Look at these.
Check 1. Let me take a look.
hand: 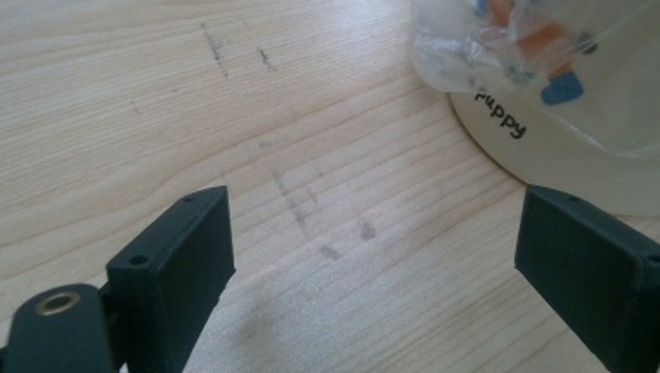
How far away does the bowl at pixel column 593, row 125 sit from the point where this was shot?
approximately 11.1 cm
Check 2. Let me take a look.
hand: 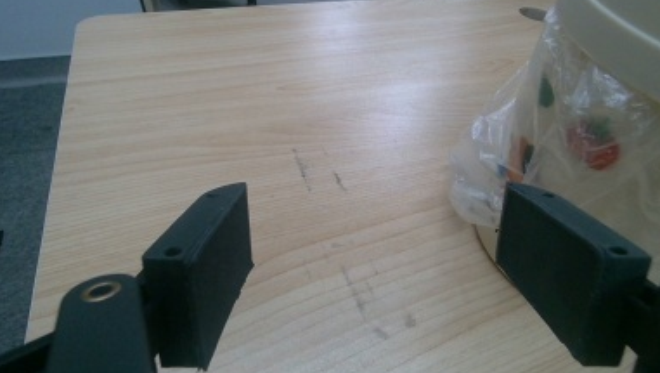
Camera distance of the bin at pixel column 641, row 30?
approximately 11.6 cm
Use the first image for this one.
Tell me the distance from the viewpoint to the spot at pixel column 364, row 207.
approximately 14.5 cm
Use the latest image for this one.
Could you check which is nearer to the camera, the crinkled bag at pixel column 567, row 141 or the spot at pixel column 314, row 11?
the crinkled bag at pixel column 567, row 141
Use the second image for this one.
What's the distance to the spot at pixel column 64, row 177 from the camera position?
approximately 23.2 cm
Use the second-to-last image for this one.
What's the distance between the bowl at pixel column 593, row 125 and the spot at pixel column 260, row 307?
approximately 11.9 cm
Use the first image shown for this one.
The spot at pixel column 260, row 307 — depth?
approximately 12.6 cm
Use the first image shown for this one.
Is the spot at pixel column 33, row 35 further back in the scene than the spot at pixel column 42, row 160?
yes
